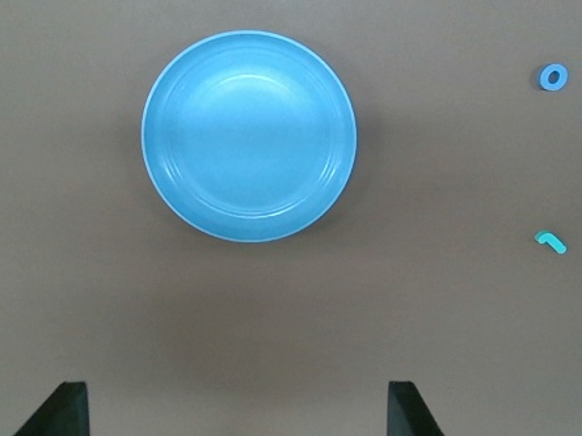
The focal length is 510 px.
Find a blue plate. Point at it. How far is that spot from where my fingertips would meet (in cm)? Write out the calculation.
Where the fingertips would meet: pixel (239, 392), depth: about 16.4 cm
Blue plate: pixel (247, 136), depth: about 48.7 cm
Forward = object depth - fingertip depth = 48.7 - 16.4 = 32.3 cm
Right of the fingertips: about -1.3 cm
Down from the fingertips: about -12.3 cm
Distance = sqrt(forward^2 + right^2 + down^2) = sqrt(32.3^2 + (-1.3)^2 + (-12.3)^2) = 34.6 cm
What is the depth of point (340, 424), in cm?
59.1
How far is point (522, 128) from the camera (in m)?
0.49
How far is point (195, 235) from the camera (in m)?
0.52
